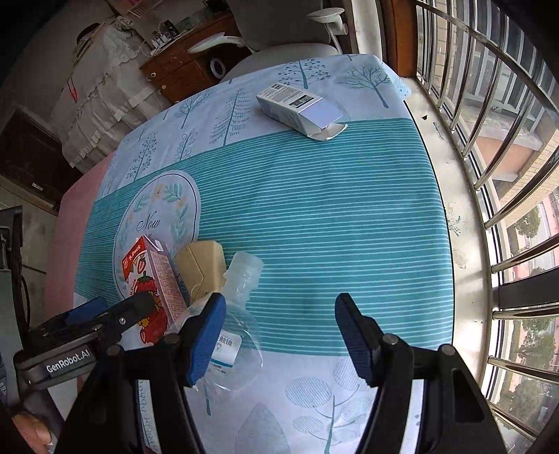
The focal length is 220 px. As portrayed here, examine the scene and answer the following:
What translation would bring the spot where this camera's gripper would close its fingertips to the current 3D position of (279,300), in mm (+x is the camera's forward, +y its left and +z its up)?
(40, 1, -12)

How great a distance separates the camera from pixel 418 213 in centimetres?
15.2

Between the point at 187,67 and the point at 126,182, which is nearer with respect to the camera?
the point at 126,182

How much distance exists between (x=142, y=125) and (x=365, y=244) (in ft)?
1.870

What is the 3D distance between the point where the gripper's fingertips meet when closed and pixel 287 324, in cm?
4.4

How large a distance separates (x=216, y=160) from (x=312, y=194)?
137 mm

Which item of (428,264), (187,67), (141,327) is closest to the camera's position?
(428,264)

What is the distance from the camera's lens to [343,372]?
13.5 centimetres

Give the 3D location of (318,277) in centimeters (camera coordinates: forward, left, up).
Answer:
(16.5, -3.0, -2.9)

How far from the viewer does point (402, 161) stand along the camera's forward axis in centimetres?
16.9

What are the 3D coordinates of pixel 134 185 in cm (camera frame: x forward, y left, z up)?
(31.1, 26.2, 9.9)

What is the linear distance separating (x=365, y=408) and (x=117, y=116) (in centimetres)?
180.1

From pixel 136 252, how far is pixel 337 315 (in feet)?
0.677

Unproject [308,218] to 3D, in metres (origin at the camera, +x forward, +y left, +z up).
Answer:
(0.183, -0.024, 0.019)

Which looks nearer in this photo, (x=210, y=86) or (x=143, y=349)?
(x=143, y=349)

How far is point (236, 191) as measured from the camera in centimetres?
22.0

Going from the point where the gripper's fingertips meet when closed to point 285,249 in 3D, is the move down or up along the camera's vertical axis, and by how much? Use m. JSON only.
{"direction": "up", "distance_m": 0.029}

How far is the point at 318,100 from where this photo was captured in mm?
178

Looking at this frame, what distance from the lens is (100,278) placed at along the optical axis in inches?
10.93

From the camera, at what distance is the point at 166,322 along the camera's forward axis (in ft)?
0.501

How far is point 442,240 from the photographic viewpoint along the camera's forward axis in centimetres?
13.8

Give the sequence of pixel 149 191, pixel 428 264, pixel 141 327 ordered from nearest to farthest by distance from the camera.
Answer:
pixel 428 264
pixel 141 327
pixel 149 191

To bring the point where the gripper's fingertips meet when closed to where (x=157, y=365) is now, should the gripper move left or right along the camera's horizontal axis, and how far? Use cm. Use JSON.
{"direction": "left", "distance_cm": 4.5}

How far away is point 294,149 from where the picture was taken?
0.212 meters

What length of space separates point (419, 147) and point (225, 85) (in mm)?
351

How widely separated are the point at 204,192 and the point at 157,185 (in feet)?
0.358

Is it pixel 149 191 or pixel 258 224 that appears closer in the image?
pixel 258 224
